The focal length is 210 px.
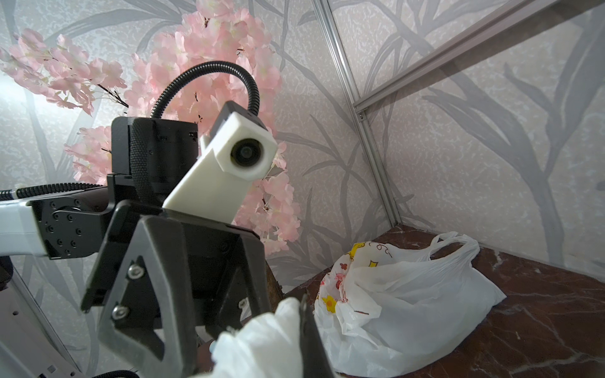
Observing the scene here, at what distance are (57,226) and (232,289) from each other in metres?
0.171

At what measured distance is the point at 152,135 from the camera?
0.583ft

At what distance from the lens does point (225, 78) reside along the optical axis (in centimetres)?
30.1

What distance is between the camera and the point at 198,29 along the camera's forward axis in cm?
30.2

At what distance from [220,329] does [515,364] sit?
371mm

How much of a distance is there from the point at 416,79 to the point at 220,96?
1.449 feet

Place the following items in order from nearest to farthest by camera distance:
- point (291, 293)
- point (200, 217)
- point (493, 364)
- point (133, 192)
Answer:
point (200, 217), point (133, 192), point (493, 364), point (291, 293)

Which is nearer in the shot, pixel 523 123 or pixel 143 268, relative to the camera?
pixel 143 268

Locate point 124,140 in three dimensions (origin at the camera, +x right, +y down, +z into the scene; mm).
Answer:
(-150, -41, 187)

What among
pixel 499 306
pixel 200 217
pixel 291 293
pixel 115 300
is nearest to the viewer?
pixel 115 300

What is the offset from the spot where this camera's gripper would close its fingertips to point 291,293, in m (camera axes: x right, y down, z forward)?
(-0.013, 0.224, 0.511)

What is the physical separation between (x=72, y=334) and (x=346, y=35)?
1.090m

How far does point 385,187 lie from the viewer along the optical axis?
2.390ft

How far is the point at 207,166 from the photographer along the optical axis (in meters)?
0.135

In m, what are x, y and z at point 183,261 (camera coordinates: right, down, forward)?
(-0.056, 0.033, 0.107)

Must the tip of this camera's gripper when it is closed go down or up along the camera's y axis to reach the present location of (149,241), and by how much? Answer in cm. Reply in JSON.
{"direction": "up", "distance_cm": 2.7}

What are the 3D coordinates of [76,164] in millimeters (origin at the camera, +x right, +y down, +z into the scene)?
(-377, -41, 364)

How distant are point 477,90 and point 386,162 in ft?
1.047

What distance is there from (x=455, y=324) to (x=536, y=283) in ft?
0.569

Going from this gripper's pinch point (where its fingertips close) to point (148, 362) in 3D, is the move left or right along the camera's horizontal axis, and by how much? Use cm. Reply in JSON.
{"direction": "left", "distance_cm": 6.3}

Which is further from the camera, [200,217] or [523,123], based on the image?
[523,123]

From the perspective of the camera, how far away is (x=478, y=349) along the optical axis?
0.980 feet

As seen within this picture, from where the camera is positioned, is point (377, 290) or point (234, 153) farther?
point (377, 290)

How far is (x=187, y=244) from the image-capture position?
0.435 ft

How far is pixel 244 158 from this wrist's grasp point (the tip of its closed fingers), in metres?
0.090

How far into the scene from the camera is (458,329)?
30.2 centimetres

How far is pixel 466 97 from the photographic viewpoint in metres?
0.411
